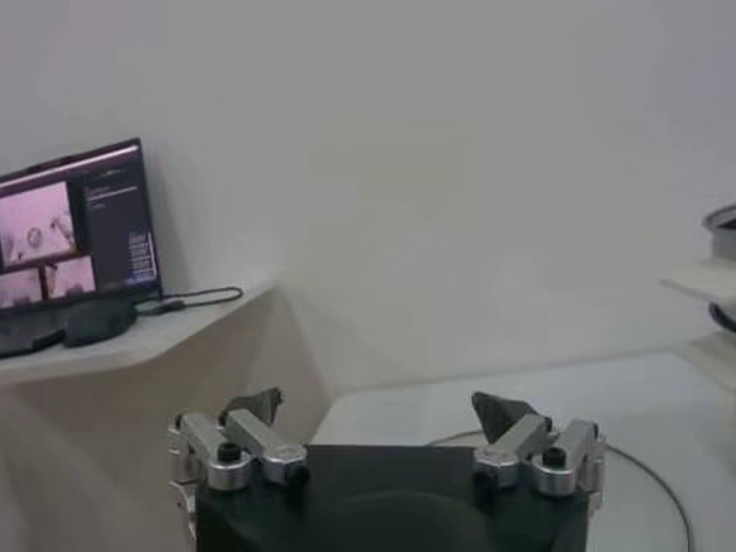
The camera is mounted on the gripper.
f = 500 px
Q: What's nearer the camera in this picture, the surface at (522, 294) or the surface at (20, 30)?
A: the surface at (522, 294)
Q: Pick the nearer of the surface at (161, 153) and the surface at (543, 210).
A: the surface at (543, 210)
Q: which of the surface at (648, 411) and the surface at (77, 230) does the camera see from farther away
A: the surface at (77, 230)
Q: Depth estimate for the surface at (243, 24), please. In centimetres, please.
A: 76.2 centimetres
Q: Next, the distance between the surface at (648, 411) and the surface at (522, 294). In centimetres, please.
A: 22.7 centimetres
